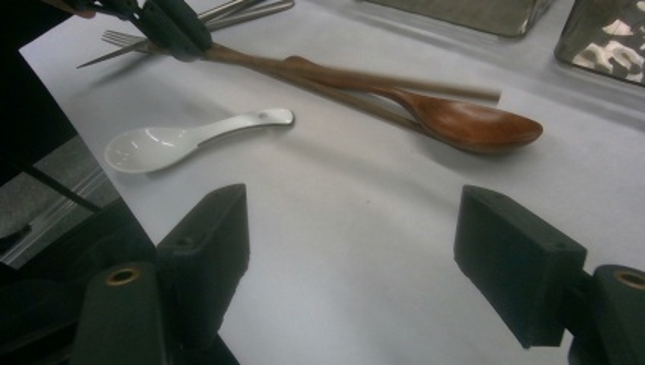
Prompt: Say how far point column 590, row 53 is from point column 201, row 134. Measure in mm. Return JSON.
Response: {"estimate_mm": 246}

Prompt: Determine whether point column 201, row 134 is positioned farther from the camera than point column 127, row 44. Return JSON.
Response: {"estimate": false}

Prompt: Between point column 230, row 43 and point column 260, row 215, how far is it, in mm? Return JSON.
Response: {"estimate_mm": 189}

Prompt: Depth reading at point column 31, row 242, in mm? Return JSON.
Response: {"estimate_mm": 1251}

Prompt: Which one's nearer, point column 590, row 53 or point column 174, row 286? Return JSON.
Response: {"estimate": "point column 174, row 286"}

Prompt: Say how far point column 31, row 242 is from point column 174, row 286. Measure in mm. Return JSON.
Response: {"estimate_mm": 1618}

